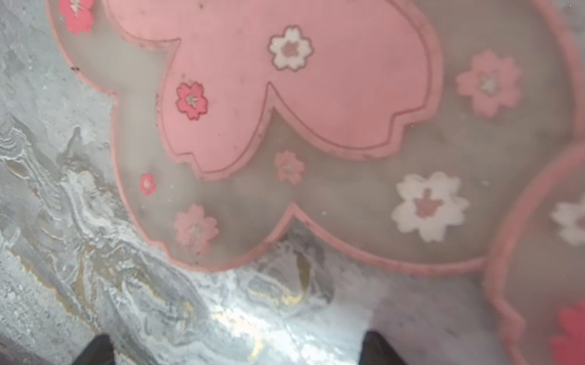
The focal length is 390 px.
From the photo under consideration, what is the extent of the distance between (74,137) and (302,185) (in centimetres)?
8.7

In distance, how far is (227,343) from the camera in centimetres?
12.2

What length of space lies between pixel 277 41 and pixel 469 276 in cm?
6.5

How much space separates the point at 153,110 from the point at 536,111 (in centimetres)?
9.4

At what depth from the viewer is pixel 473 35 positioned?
0.268 ft

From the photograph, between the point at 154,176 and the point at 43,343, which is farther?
the point at 43,343

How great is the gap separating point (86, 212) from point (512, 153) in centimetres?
12.9

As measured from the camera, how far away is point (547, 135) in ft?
0.266

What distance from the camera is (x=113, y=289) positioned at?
138 millimetres

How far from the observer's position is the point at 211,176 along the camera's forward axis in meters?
0.111

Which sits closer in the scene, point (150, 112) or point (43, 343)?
point (150, 112)

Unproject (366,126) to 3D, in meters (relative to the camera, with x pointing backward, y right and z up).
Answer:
(-0.093, 0.016, 0.012)

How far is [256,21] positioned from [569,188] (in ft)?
0.239

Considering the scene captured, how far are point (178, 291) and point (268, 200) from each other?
0.150 feet

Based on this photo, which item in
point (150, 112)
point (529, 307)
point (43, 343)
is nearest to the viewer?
point (529, 307)

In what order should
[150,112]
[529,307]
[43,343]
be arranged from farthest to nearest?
[43,343] → [150,112] → [529,307]

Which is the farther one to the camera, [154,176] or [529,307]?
[154,176]

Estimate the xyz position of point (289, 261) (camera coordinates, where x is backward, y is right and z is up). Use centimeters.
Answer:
(-10.8, -0.2, -1.9)

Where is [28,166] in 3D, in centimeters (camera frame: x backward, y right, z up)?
(-14.4, -10.5, 0.5)

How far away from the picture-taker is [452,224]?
0.298 feet

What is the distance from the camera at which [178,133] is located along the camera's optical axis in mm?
112

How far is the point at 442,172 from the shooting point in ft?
0.292

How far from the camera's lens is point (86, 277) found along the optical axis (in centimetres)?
14.2
